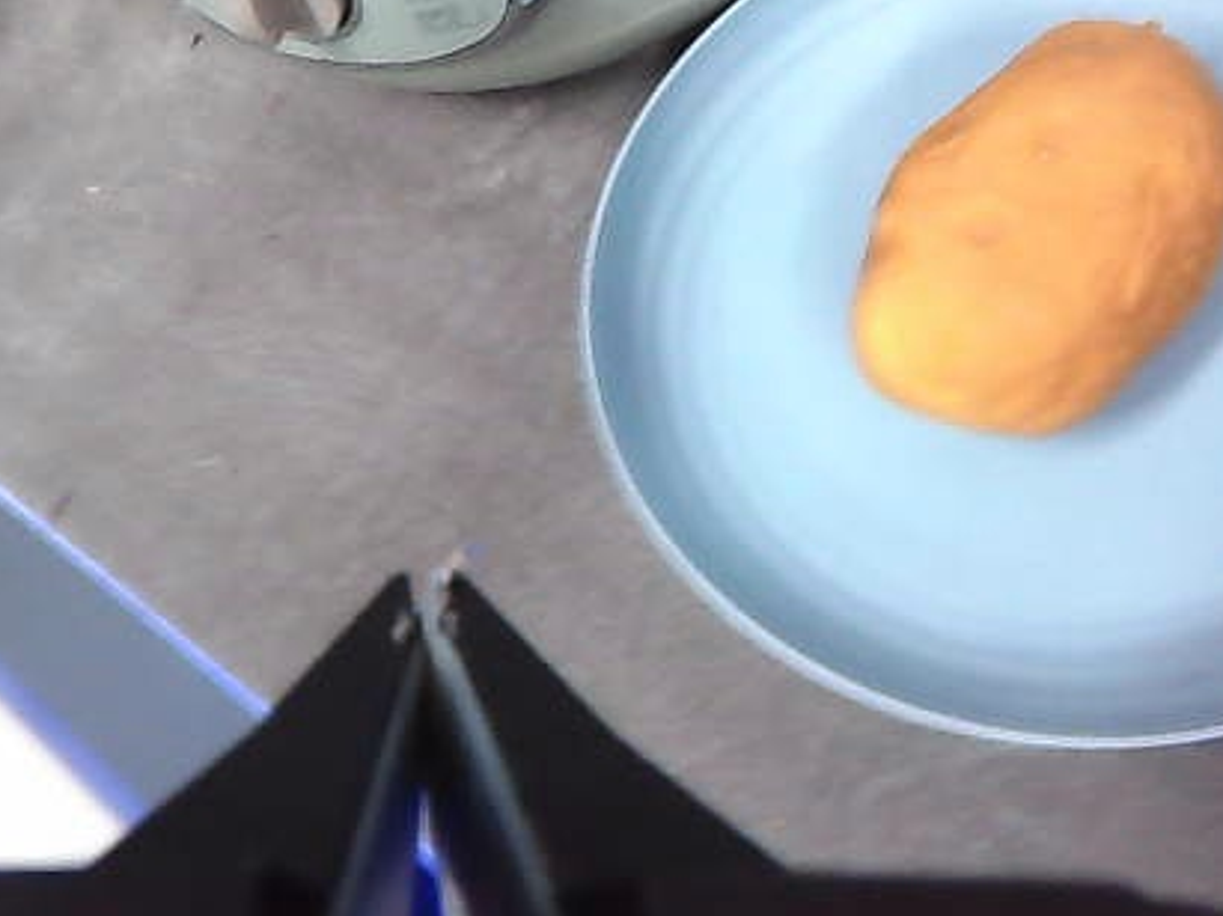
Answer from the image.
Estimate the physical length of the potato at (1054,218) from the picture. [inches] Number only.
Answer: 3.5
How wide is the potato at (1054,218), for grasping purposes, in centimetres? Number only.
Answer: 6.1
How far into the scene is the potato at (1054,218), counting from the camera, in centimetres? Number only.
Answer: 25.5
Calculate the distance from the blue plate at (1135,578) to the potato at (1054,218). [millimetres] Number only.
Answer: 79
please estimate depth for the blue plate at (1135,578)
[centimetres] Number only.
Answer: 27.5
